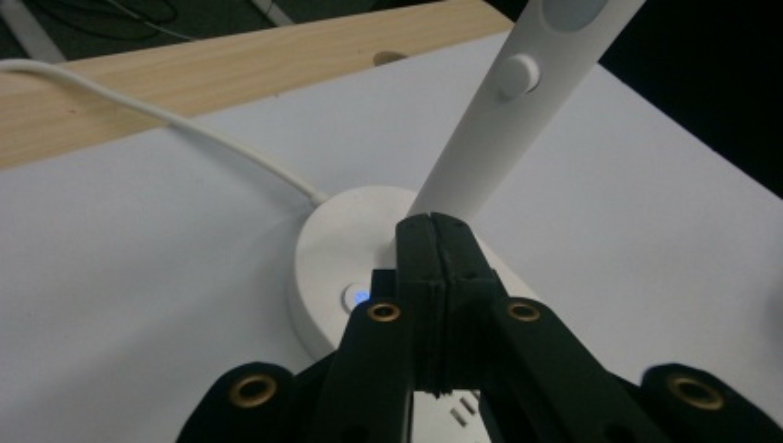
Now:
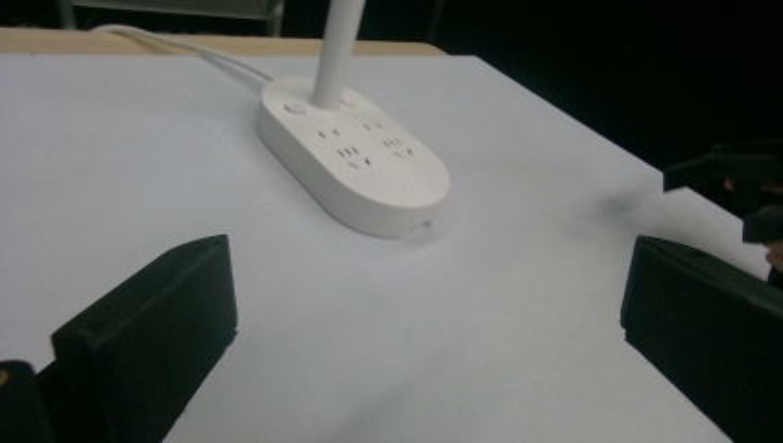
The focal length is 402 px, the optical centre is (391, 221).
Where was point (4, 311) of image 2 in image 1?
out of view
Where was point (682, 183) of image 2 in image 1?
out of view
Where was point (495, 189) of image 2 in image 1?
[637, 329]
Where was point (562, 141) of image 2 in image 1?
[681, 182]
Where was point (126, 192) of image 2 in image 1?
out of view
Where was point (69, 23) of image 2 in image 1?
out of view
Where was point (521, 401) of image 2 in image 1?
out of view
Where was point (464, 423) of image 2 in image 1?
out of view
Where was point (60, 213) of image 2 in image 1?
out of view
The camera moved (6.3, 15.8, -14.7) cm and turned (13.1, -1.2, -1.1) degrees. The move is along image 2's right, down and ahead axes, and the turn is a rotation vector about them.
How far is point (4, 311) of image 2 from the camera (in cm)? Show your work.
Match in image 1: out of view, so can't triangulate
Depth by eye ~ 16.9 cm
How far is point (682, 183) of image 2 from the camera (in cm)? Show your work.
Match in image 1: out of view, so can't triangulate
Depth by eye ~ 35.7 cm
